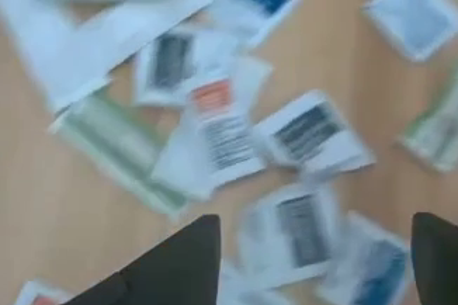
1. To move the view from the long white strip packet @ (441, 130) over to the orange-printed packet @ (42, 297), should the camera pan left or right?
Left
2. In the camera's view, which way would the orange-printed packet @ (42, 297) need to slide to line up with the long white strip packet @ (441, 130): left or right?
Right
